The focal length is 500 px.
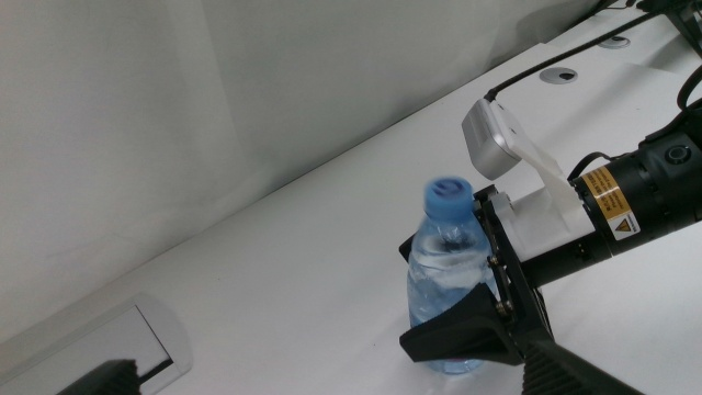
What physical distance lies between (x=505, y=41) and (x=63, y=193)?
66.0cm

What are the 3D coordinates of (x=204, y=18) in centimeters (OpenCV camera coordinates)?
(-13.8, -16.6, 45.4)

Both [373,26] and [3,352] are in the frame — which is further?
[373,26]

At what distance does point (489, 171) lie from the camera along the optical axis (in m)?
0.272

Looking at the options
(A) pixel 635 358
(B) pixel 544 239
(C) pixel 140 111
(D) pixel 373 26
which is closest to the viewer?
(B) pixel 544 239

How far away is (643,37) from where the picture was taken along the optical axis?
0.832m

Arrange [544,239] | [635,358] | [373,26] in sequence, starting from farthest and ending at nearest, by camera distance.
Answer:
[373,26]
[635,358]
[544,239]

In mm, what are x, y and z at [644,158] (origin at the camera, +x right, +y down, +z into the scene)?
(154, -22, 267)

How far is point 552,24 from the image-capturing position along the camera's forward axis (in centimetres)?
86.7

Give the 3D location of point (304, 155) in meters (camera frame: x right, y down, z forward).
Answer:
(-0.065, -0.056, 0.626)

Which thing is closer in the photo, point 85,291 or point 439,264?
point 439,264

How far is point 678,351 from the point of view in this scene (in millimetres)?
374

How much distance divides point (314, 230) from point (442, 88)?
0.345 meters

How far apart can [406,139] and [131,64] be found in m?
0.325

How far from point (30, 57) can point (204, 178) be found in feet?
0.638

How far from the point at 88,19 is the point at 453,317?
360 millimetres

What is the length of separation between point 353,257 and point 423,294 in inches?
6.66

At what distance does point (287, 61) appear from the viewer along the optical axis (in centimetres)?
54.0

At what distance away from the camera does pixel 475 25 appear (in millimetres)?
733

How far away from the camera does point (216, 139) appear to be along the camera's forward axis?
524 mm

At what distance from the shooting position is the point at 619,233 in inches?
10.58

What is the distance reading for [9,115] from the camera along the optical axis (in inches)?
15.87
